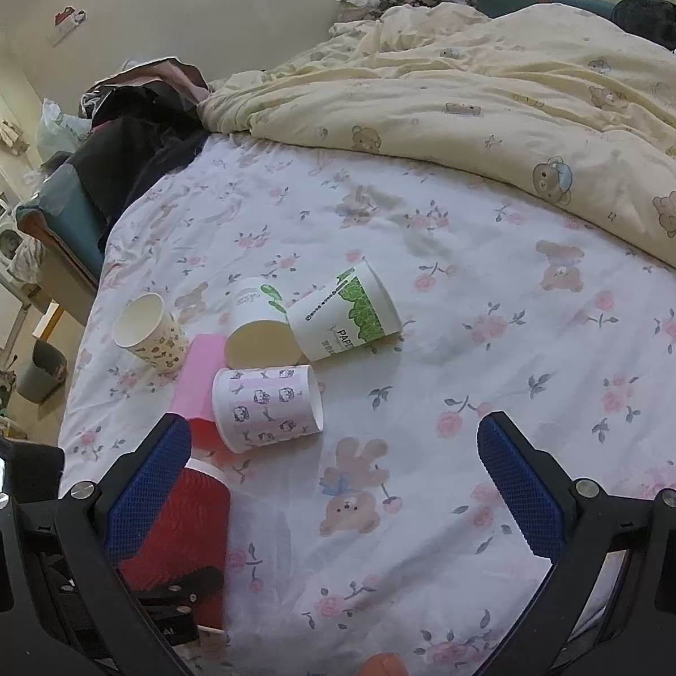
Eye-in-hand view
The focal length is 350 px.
**If a sheet slid horizontally across the camera's lens and covered the white cup seen at [145, 329] before the green-printed cup seen at [353, 311], which side did it come in from, left or right?**
left

**For someone standing behind the camera and facing the same way, is the green-printed cup seen at [353, 311] to their left or right of the white cup seen at [145, 329]?**
right

